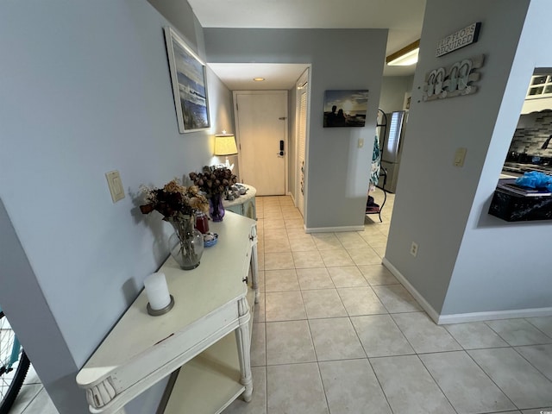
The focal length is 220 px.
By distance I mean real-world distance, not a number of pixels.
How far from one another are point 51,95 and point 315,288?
6.74ft

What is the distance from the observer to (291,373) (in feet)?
4.47

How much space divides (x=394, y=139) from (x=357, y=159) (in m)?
2.23

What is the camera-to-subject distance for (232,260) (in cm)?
119

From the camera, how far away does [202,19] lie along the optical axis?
212 cm

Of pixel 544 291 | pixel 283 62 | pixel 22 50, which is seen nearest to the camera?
pixel 22 50

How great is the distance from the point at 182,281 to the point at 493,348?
204cm

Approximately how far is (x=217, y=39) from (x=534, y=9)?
7.87 ft

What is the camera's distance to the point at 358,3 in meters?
1.88

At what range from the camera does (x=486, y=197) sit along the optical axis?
53.5 inches

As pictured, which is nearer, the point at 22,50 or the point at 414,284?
the point at 22,50

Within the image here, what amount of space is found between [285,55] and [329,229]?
220cm

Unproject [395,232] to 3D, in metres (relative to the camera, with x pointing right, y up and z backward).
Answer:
(1.16, -0.25, -2.15)

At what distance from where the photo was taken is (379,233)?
3047 millimetres

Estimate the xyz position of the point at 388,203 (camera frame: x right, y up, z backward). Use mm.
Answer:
(2116, 57, -4156)

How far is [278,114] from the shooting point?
416 cm

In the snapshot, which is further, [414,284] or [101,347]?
[414,284]

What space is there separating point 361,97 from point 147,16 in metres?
2.18

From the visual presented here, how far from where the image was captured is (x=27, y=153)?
0.54 metres

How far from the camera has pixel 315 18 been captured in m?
2.13

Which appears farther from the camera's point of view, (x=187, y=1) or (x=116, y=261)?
(x=187, y=1)

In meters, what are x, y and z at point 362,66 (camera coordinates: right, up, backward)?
(0.97, 1.57, -2.48)

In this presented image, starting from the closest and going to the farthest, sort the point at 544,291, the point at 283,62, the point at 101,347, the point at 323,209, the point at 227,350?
the point at 101,347 < the point at 227,350 < the point at 544,291 < the point at 283,62 < the point at 323,209
